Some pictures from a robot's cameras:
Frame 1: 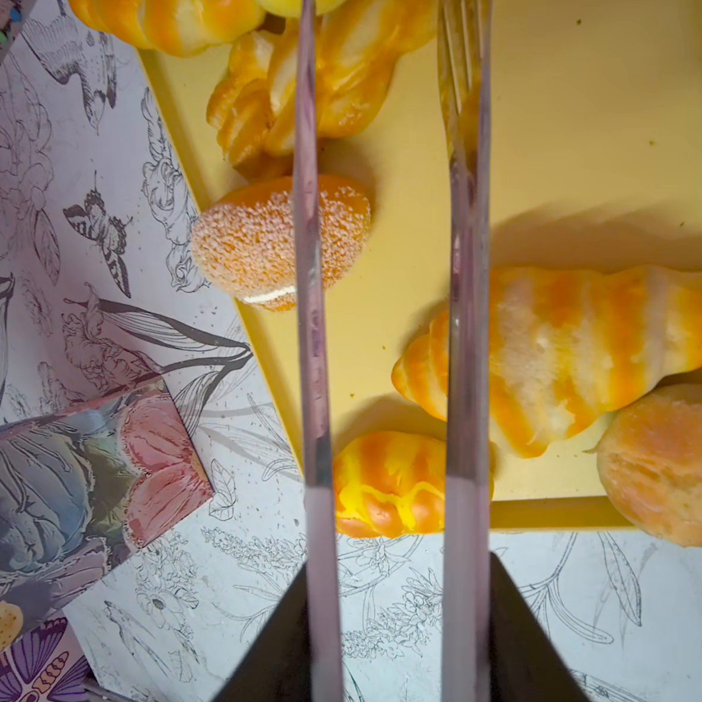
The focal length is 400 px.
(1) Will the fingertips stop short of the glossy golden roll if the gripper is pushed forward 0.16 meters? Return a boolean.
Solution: False
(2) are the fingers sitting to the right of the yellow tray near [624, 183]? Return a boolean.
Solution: False
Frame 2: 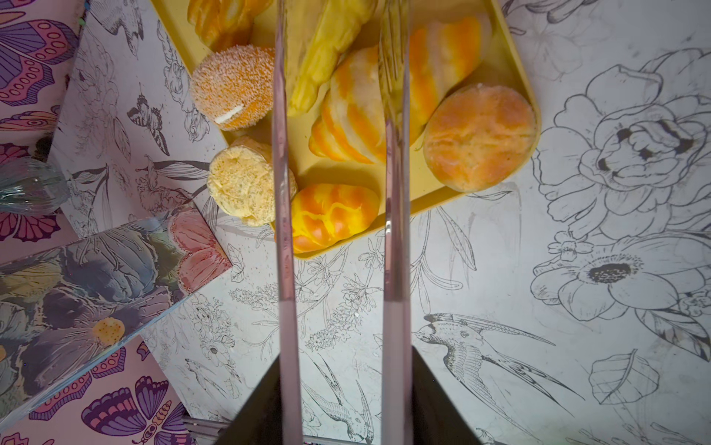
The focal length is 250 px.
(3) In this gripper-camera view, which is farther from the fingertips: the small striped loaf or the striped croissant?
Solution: The striped croissant
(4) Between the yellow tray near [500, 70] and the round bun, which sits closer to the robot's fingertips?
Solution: The round bun
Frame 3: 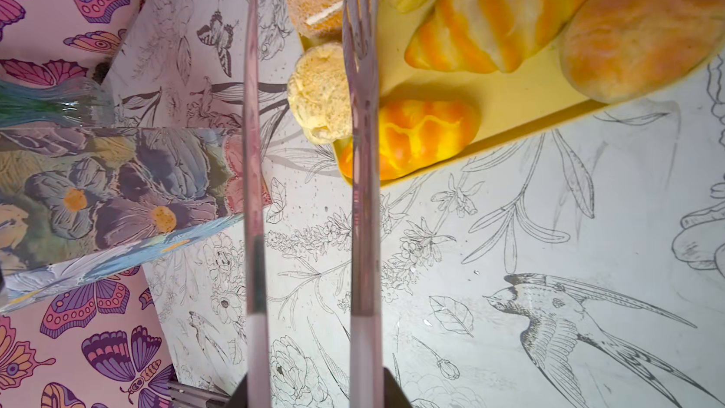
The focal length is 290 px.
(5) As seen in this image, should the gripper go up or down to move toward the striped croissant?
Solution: Up
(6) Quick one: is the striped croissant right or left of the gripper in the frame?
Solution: Right
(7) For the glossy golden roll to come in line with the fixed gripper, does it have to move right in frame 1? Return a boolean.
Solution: False
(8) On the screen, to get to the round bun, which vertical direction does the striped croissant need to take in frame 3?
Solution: Down
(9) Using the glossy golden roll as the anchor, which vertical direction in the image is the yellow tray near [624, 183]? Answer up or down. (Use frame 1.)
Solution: Up
